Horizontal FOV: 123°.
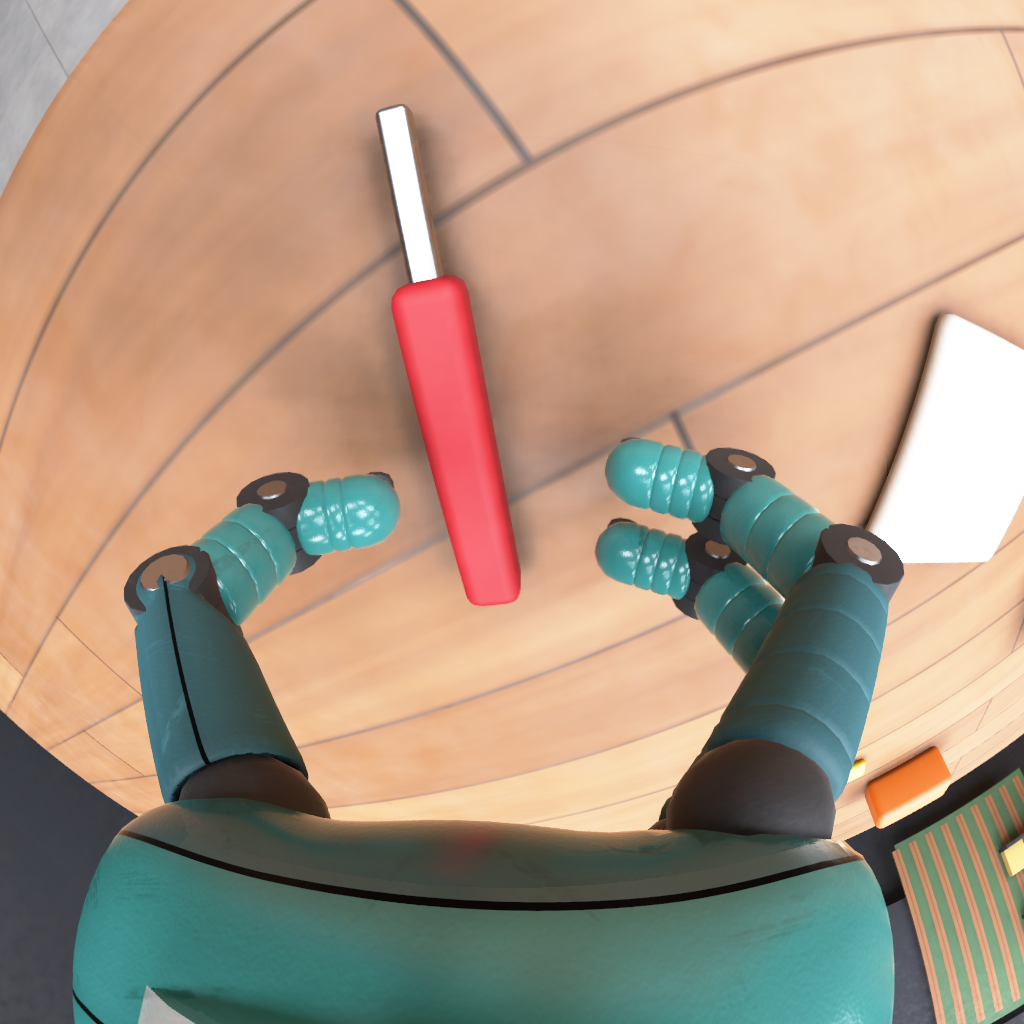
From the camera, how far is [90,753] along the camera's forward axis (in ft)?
1.10

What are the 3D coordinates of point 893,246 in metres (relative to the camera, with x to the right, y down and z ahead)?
(0.116, -0.081, 0.097)

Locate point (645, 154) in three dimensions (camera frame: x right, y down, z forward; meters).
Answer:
(0.033, -0.089, 0.093)

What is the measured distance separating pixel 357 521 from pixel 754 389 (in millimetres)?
115

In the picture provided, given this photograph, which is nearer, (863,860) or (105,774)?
(863,860)

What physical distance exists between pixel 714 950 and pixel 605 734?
223 mm

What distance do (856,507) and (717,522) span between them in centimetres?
10.1

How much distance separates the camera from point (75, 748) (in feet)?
1.11

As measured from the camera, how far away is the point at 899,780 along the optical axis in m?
0.28

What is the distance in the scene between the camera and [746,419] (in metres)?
0.13

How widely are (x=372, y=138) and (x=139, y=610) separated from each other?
4.66 inches

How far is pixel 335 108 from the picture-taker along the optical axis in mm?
86

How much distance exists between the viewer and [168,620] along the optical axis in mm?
63

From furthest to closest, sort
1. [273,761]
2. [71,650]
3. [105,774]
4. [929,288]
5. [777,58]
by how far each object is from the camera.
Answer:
[105,774]
[71,650]
[929,288]
[777,58]
[273,761]

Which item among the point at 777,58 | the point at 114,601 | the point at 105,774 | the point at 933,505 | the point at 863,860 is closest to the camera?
the point at 863,860

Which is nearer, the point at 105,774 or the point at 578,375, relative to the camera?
the point at 578,375

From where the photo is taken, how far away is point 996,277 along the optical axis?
9.3 centimetres

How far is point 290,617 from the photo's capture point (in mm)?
182

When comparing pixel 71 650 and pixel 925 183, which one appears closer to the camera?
pixel 925 183

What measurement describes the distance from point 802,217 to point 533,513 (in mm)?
122

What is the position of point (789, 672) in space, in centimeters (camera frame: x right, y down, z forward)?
(3.3, 1.9, 4.8)

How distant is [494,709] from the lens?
211mm

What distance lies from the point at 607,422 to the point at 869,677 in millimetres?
101
